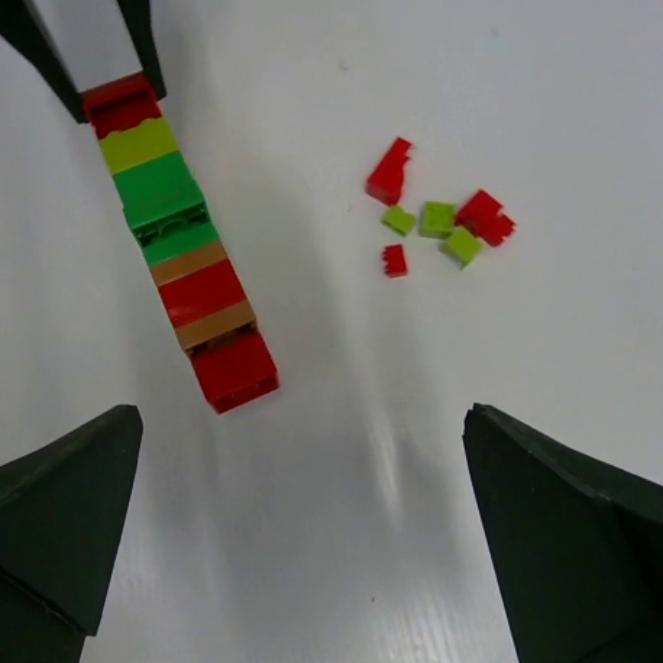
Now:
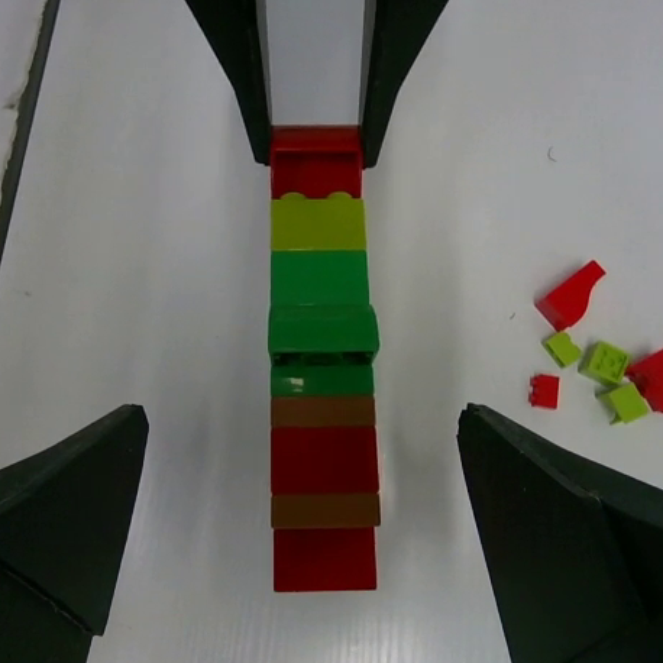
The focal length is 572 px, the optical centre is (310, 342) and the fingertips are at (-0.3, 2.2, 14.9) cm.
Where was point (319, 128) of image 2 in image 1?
[115, 82]
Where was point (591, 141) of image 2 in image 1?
[369, 42]
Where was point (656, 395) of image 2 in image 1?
[487, 232]
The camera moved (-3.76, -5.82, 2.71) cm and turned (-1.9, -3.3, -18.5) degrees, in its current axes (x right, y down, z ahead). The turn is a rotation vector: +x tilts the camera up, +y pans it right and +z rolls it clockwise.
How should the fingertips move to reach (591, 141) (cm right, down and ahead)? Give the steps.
Same point in image 1: (369, 42)
Lens distortion: small
Without the rotation = (369, 42) rotated by (1.9, 3.3, 18.5) degrees = (502, 55)
Disparity in x = 502 - 591 = -89 px
Pixels from centre = 502 - 310 = 192 px
Depth = (focal length × move right - pixels from centre × move ahead) / disparity = (572 × (-3.76) - 192 × 2.71) / (-89) = (-2150.72 - 520.32) / (-89) = -2671.04 / (-89) = 30.0 cm
Right of the camera ≈ 14.9 cm
Down from the camera ≈ -10.7 cm
Offset = (right, down, depth) - fingertips = (14.9, -10.7, 30.0) - (-0.3, 2.2, 14.9) = (15.2, -12.9, 15.1) cm
Would the fingertips close on that exact spot? no
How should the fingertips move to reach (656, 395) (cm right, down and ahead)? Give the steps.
Same point in image 1: (487, 232)
Lens distortion: small
Without the rotation = (487, 232) rotated by (1.9, 3.3, 18.5) degrees = (554, 279)
Disparity in y = 279 - 395 = -116 px
Pixels from centre = 279 - 342 = -63 px
Depth = (focal length × move down - pixels from centre × move ahead) / disparity = (572 × (-5.82) - (-63) × 2.71) / (-116) = (-3329.04 - (-170.73)) / (-116) = -3158.31 / (-116) = 27.2 cm
Right of the camera ≈ 16.7 cm
Down from the camera ≈ 2.6 cm
Offset = (right, down, depth) - fingertips = (16.7, 2.6, 27.2) - (-0.3, 2.2, 14.9) = (17.0, 0.4, 12.3) cm
Would the fingertips close on that exact spot? no
